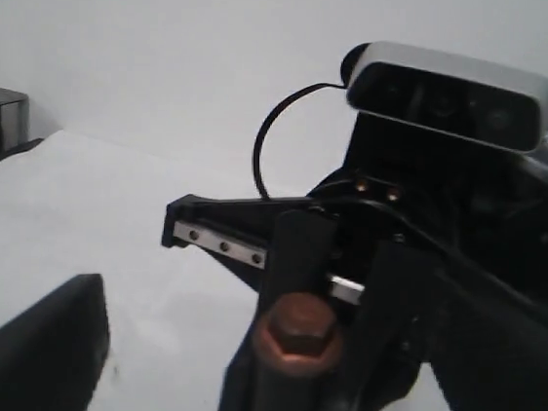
Relative to the camera, the surface at (405,140) sits at a depth of 19.8cm.
Checking the surface at (299,180) against the surface at (394,167), the farther from the camera turns out to be the surface at (299,180).
From the lens, the surface at (419,307) is about 13.6cm away.
